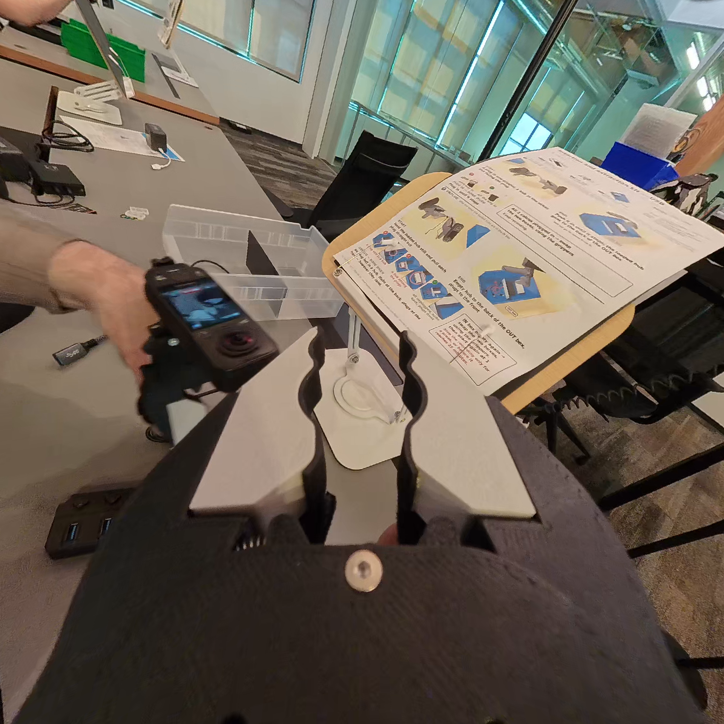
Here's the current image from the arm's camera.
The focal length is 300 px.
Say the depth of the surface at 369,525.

roughly 36.5 cm

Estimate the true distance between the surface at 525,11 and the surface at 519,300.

roughly 670.8 cm

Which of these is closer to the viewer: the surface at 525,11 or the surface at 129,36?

the surface at 129,36

